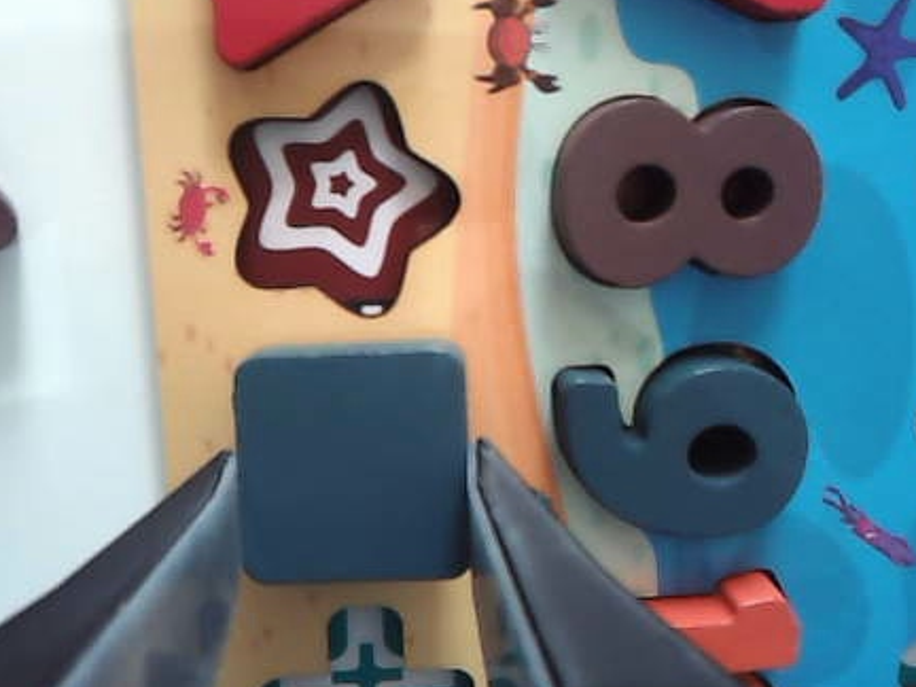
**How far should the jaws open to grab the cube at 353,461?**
about 3.2 centimetres

